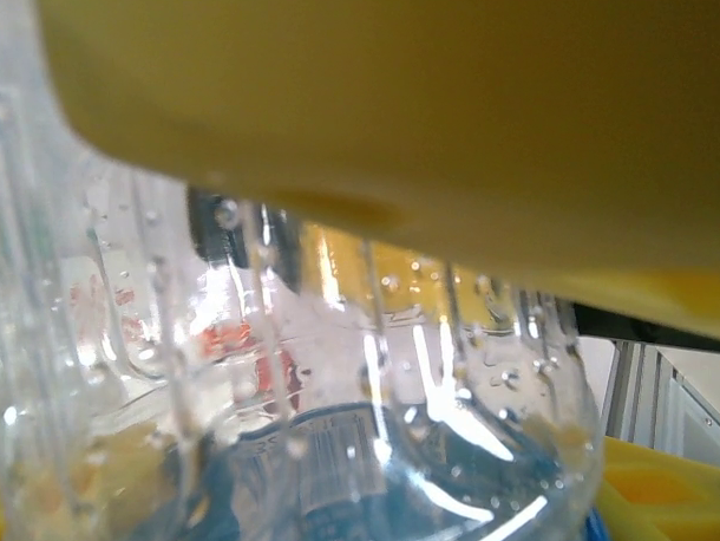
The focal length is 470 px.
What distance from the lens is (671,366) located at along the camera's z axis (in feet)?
1.992

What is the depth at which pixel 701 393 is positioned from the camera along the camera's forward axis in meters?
0.607

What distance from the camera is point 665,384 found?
0.575 meters

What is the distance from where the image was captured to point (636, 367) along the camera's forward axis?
1.835ft

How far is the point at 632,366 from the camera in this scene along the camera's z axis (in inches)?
21.83

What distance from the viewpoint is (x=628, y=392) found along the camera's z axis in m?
0.525

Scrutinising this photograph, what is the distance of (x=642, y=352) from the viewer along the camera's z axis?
0.584m

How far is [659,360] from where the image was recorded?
59.8 cm
